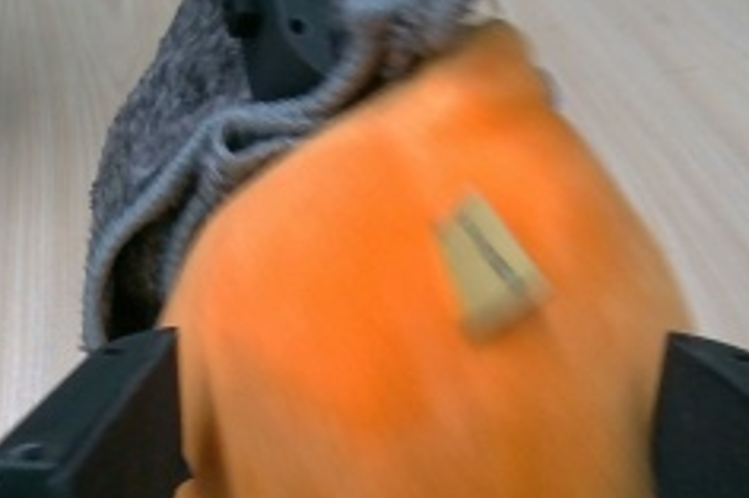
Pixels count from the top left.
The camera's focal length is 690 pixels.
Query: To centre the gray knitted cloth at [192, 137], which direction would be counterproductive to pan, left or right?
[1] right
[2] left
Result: [1] right
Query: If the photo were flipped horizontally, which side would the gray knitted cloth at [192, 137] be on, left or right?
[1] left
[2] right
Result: [2] right
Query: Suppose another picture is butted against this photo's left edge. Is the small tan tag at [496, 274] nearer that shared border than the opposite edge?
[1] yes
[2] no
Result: [2] no
